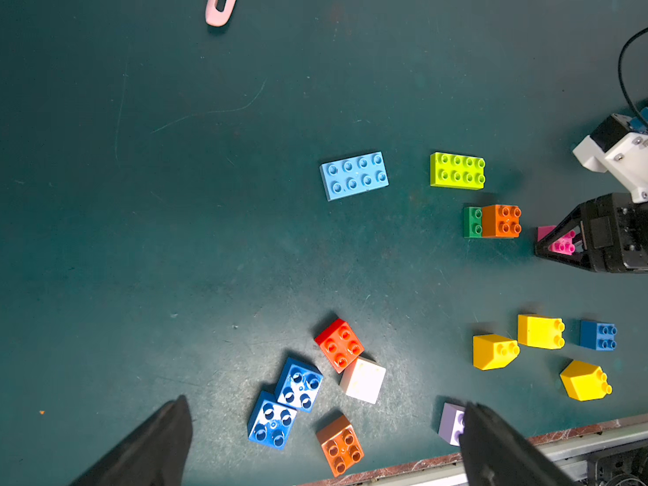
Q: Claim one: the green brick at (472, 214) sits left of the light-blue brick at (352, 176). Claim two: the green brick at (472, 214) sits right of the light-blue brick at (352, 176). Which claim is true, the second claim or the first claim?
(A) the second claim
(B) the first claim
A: A
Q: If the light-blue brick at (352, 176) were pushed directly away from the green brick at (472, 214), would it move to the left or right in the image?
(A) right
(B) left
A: B
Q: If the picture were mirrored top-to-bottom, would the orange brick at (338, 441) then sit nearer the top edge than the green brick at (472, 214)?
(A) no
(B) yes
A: B
